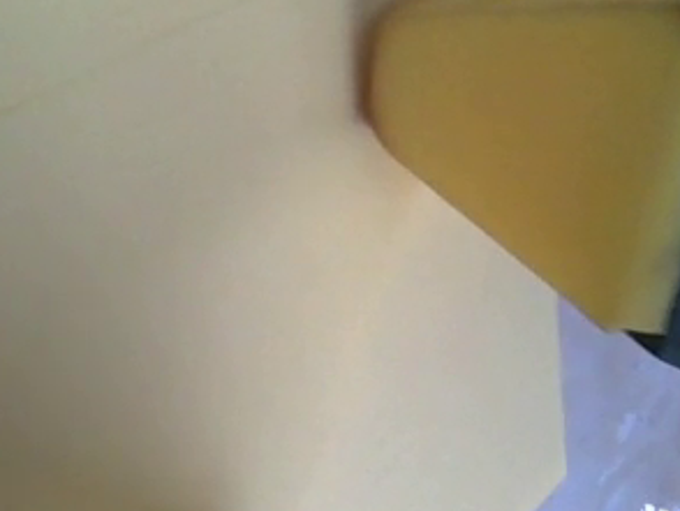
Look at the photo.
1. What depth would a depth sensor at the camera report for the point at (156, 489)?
About 0.094 meters from the camera.
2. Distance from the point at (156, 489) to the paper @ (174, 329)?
Somewhere around 0.017 meters.
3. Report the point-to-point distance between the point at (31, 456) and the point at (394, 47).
It comes to 0.056 meters.
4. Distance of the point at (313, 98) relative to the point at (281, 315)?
Roughly 0.024 meters.
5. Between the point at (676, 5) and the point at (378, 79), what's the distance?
It comes to 0.034 meters.
